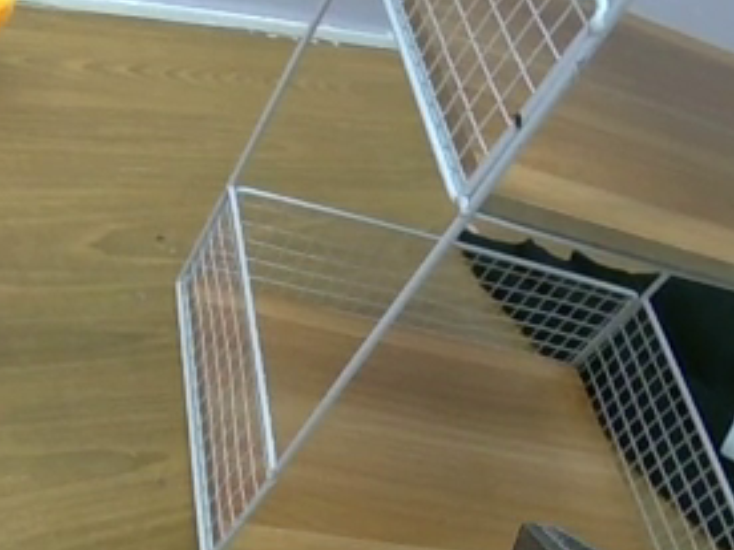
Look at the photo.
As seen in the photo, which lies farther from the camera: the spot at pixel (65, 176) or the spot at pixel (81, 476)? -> The spot at pixel (65, 176) is further away.
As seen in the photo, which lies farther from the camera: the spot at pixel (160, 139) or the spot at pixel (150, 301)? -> The spot at pixel (160, 139) is further away.
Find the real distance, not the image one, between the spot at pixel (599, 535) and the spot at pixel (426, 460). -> Around 12.1 cm.
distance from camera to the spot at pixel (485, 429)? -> Its depth is about 65.1 cm.
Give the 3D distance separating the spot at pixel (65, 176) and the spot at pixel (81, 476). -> Estimated: 22.4 cm.
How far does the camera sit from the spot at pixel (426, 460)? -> Roughly 60.7 cm.
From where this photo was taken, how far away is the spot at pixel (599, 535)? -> Depth: 63.5 cm.
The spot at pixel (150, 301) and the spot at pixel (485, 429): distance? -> ~22.1 cm
